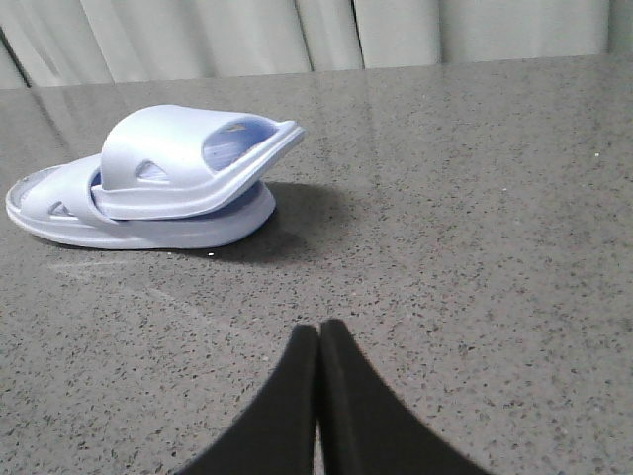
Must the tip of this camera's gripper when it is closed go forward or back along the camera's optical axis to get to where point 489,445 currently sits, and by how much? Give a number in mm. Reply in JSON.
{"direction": "forward", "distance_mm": 84}

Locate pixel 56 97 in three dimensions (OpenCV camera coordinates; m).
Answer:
(-0.434, -0.214, 0.805)

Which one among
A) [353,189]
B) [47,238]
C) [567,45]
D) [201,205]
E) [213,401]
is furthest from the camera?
[567,45]

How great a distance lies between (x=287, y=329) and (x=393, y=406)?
20.5 centimetres

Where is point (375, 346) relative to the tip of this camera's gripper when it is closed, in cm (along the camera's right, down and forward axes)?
(2.8, 3.1, 13.7)

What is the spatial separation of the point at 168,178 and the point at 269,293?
96mm

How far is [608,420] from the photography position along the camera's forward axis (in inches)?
7.87

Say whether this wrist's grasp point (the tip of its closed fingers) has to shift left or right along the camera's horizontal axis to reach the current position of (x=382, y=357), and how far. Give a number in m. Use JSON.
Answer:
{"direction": "right", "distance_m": 0.031}

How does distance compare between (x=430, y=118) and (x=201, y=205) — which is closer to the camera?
(x=201, y=205)

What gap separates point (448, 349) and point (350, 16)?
0.455m

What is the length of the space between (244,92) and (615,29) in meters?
0.417

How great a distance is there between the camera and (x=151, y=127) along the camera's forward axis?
0.312 metres

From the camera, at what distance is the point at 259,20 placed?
0.630m

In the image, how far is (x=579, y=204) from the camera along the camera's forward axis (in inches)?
12.34

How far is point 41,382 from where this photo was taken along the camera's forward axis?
11.22 inches

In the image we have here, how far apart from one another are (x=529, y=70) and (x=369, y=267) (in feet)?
1.047

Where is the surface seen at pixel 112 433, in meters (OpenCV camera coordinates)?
(-0.105, 0.104, 0.246)

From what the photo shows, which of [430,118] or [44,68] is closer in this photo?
[430,118]

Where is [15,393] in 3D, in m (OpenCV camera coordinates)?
(-0.176, 0.096, 0.282)

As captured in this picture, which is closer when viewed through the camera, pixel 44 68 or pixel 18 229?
pixel 18 229

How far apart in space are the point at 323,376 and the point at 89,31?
816 millimetres

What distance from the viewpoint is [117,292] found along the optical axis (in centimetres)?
34.0

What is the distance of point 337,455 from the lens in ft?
0.226

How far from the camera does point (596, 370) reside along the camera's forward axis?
0.717 ft

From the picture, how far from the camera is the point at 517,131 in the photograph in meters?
0.404

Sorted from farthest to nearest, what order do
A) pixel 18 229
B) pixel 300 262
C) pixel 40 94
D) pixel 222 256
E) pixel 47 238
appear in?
pixel 40 94, pixel 18 229, pixel 47 238, pixel 222 256, pixel 300 262

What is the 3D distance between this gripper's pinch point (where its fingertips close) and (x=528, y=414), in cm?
13.6
